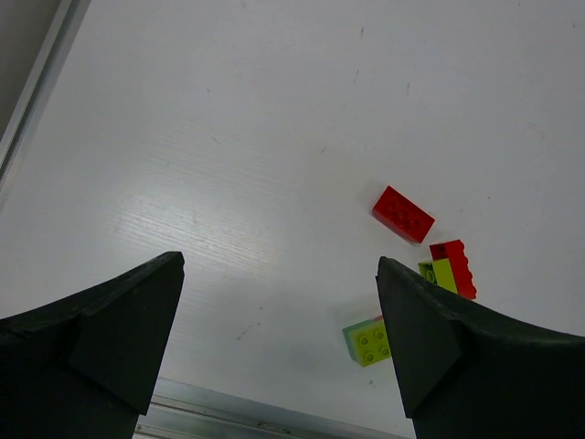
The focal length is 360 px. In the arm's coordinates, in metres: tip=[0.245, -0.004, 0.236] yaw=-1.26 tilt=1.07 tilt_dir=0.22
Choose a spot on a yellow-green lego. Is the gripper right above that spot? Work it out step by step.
Yellow-green lego: at (366, 338)
Spot straight below the gripper: (251, 277)
Offset right in the image ≈ 0.107 m
Offset up in the image ≈ -0.056 m
Image right, in the arm's axes = (cos(yaw), sin(yaw)) = (cos(-1.26), sin(-1.26)) = (0.306, -0.952)
Image up, in the arm's axes = (-sin(yaw), cos(yaw)) = (0.952, 0.306)
Move = offset right × image right + offset up × image up = 0.107 × (0.306, -0.952) + (-0.056) × (0.952, 0.306) = (-0.021, -0.119) m
Target = tip + move = (0.245, -0.004) + (-0.021, -0.119) = (0.224, -0.123) m
Distance to move = √((-0.021)² + (-0.119)²) = 0.121 m
Lined up (within 0.02 m)? 0.121 ≥ 0.02, so no
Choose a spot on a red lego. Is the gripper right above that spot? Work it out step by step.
Red lego: at (395, 210)
Spot straight below the gripper: (251, 277)
Offset right in the image ≈ 0.147 m
Offset up in the image ≈ 0.071 m
Image right, in the arm's axes = (cos(yaw), sin(yaw)) = (cos(-1.26), sin(-1.26)) = (0.306, -0.952)
Image up, in the arm's axes = (-sin(yaw), cos(yaw)) = (0.952, 0.306)
Move = offset right × image right + offset up × image up = 0.147 × (0.306, -0.952) + 0.071 × (0.952, 0.306) = (0.113, -0.118) m
Target = tip + move = (0.245, -0.004) + (0.113, -0.118) = (0.358, -0.122) m
Distance to move = √(0.113² + (-0.118)²) = 0.163 m
Lined up (within 0.02 m)? 0.163 ≥ 0.02, so no
